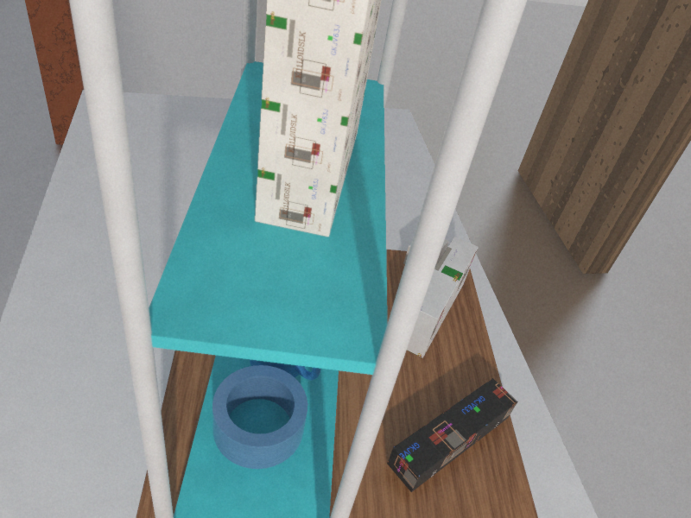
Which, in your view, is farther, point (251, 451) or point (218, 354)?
point (251, 451)

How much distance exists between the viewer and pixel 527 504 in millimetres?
676

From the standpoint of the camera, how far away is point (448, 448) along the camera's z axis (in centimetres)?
67.1

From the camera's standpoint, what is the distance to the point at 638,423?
1.91 meters

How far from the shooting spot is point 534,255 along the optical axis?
247.7cm

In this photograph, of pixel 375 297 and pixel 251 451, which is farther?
pixel 251 451

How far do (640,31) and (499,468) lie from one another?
197.0cm

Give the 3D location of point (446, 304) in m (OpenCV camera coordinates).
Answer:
(0.139, 0.062, 0.797)

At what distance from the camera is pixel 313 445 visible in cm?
67.9

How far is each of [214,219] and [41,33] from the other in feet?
7.31

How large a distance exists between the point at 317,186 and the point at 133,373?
183mm

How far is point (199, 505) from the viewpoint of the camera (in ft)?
2.00

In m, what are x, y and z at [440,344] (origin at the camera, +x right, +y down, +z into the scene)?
(0.137, 0.124, 0.837)

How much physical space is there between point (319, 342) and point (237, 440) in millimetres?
287

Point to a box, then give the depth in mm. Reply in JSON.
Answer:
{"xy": [441, 293], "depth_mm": 795}

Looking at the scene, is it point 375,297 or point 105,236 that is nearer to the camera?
point 375,297

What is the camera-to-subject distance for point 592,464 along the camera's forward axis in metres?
1.77

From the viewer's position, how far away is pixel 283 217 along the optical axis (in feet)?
1.50
